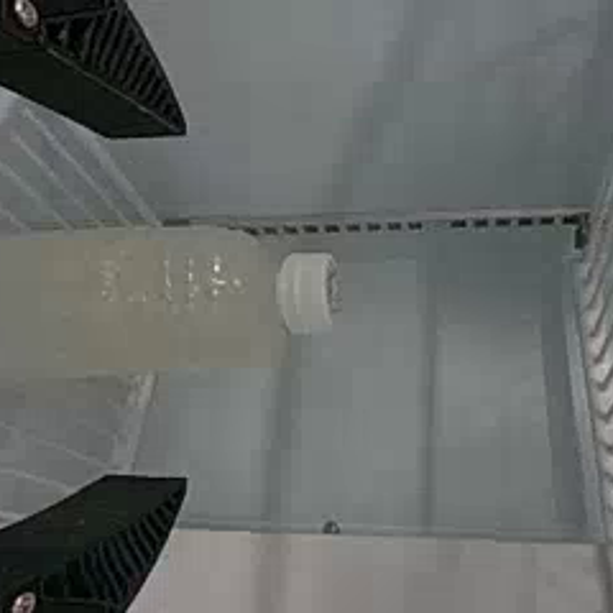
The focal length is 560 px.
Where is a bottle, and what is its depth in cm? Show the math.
Location: (111, 300)
Edges: (134, 227), (141, 370)
Span in pixels = √((141 − 134)² + (370 − 227)²) = 143 px
True span ≈ 5.4 cm
Distance from the camera = focal length × true span / span in pixels = 560 × 5.4 / 143 = 21.1 cm
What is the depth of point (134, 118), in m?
0.156
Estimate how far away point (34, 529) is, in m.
0.129
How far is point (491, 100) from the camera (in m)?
0.278
